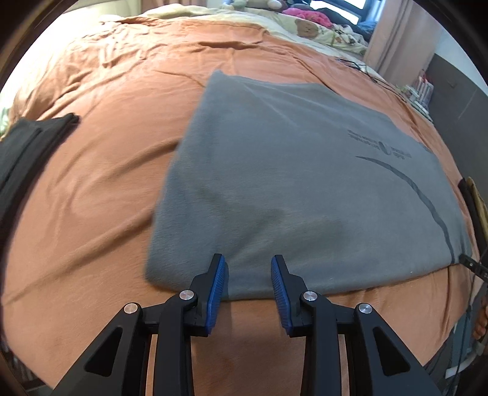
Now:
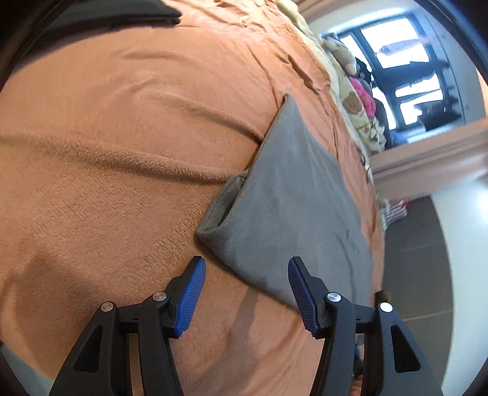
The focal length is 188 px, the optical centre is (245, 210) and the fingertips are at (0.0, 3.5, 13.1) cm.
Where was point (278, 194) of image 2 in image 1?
[221, 178]
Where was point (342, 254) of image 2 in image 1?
[388, 174]
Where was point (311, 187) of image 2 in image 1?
[289, 135]
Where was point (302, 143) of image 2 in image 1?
[247, 102]
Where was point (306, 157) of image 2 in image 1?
[264, 109]
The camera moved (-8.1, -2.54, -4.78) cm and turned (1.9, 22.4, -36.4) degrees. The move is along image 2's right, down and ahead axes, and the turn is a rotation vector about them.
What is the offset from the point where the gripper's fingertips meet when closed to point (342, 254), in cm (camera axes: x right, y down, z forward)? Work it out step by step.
In image 1: (388, 174)
Lens distortion: too large to triangulate
Depth by eye ≈ 30.3 cm
Right of the camera ≈ 17.5 cm
Down from the camera ≈ 8.1 cm
Offset = (right, down, depth) - fingertips = (17.5, 8.1, 30.3) - (0.0, 3.5, 13.1) = (17.5, 4.6, 17.2) cm
Between the fingers? no
